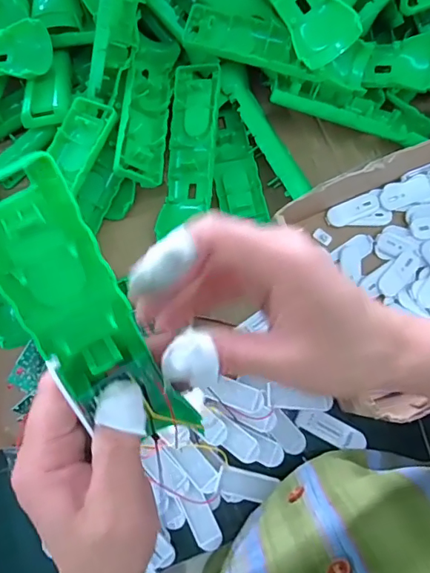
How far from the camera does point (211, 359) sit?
205mm

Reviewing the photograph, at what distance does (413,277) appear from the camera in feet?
1.412

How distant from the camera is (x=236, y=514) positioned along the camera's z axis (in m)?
0.404

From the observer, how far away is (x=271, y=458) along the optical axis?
404mm

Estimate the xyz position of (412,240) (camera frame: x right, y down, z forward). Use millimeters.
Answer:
(174, -43, 432)

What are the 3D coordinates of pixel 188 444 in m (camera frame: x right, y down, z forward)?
(-0.022, 0.122, 0.387)

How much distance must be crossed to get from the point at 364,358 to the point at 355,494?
0.129m

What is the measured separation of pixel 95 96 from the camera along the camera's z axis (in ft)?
1.313

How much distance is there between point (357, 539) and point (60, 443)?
16.1 centimetres

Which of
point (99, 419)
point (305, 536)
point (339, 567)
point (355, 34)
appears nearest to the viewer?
point (99, 419)

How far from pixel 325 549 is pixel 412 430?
18.6 centimetres

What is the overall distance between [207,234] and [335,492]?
19.6 cm

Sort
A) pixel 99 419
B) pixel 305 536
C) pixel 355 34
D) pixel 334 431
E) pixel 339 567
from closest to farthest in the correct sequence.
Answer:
1. pixel 99 419
2. pixel 339 567
3. pixel 305 536
4. pixel 355 34
5. pixel 334 431

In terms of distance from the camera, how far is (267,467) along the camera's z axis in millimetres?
402

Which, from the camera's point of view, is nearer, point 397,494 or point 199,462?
point 397,494

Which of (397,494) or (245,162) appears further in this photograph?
(245,162)

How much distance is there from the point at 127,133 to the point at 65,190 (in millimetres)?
226

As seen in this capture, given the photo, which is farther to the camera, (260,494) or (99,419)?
(260,494)

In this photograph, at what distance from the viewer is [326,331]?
20.3 cm

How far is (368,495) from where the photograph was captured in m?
0.294

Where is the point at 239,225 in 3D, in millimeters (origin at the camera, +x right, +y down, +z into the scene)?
(10, -27, 206)

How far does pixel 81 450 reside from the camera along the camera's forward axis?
21.7 cm
